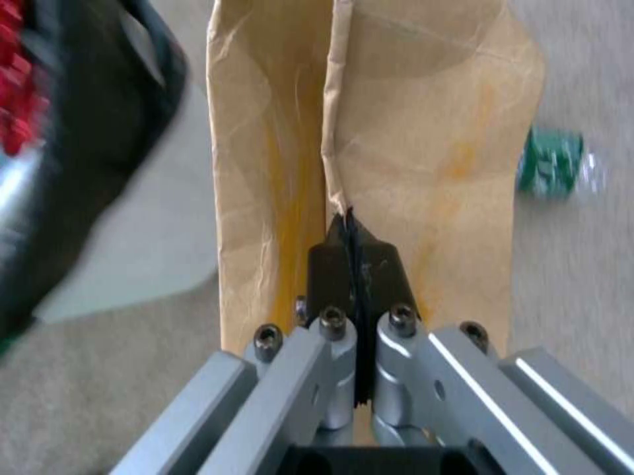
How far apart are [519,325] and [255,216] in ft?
1.26

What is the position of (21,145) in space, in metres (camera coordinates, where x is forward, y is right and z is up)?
(0.257, -0.237, 0.056)

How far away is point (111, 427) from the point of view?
1.604 feet

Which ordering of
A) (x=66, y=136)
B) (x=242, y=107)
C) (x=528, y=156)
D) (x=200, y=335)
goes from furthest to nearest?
(x=200, y=335) > (x=528, y=156) > (x=66, y=136) > (x=242, y=107)

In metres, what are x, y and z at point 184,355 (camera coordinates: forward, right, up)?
(0.481, -0.199, -0.131)

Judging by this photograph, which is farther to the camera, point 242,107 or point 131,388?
point 131,388

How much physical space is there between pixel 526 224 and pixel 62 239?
18.63 inches

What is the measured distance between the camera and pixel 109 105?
0.638 feet

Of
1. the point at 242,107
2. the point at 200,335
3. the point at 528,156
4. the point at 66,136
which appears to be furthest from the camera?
the point at 200,335

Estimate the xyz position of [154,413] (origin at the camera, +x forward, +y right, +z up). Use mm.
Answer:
(480, -244, -196)

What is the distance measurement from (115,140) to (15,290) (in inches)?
3.29

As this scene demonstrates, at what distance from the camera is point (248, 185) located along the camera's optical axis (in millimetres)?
144

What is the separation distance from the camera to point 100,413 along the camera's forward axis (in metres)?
0.50

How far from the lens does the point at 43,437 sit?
510mm

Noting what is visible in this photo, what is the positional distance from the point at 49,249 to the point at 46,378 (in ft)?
1.55

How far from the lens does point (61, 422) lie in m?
0.51

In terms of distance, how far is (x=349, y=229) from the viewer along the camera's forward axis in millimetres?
138

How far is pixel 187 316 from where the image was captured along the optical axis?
19.20 inches

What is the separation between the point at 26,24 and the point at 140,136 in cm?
14.5

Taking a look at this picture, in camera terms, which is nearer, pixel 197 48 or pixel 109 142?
pixel 109 142

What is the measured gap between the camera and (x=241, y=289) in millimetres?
145

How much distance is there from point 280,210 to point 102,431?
20.22 inches

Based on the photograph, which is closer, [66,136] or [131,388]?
[66,136]
